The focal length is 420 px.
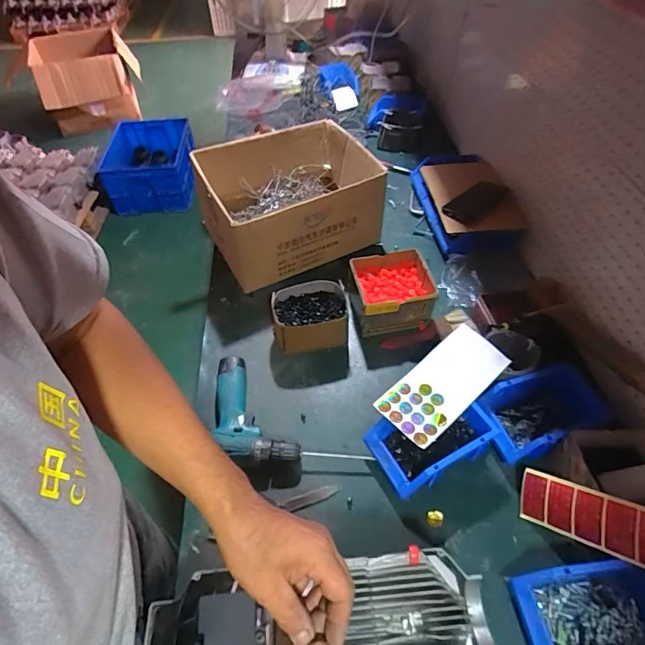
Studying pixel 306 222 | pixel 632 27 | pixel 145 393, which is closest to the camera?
pixel 145 393

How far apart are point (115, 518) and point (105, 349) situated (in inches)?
5.84

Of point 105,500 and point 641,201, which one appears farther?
point 641,201

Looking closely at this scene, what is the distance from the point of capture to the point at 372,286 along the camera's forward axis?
87.1cm

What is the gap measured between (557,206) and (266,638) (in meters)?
0.88

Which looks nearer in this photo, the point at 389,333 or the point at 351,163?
the point at 389,333

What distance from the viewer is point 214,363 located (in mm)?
826

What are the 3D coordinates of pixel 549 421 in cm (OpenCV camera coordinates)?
(39.5, 17.2, 73.8)

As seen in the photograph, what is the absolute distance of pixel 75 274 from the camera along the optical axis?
12.46 inches

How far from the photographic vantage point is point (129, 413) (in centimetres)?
37.5

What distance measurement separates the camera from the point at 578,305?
30.95 inches

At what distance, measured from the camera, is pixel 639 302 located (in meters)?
0.67

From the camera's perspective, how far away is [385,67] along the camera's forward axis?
1.50 metres

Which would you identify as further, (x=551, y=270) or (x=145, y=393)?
(x=551, y=270)

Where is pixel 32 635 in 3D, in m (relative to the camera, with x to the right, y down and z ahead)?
(-0.141, 0.153, 0.203)

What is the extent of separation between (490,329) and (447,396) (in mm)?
176

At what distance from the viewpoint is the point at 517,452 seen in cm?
66.6

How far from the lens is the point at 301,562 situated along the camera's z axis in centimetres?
35.1

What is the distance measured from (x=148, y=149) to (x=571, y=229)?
2337 millimetres

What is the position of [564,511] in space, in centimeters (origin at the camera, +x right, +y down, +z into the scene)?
(34.1, 26.7, 60.2)

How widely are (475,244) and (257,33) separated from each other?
4.725 feet

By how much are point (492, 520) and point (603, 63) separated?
0.74 meters

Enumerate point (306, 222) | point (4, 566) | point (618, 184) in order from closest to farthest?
1. point (4, 566)
2. point (618, 184)
3. point (306, 222)
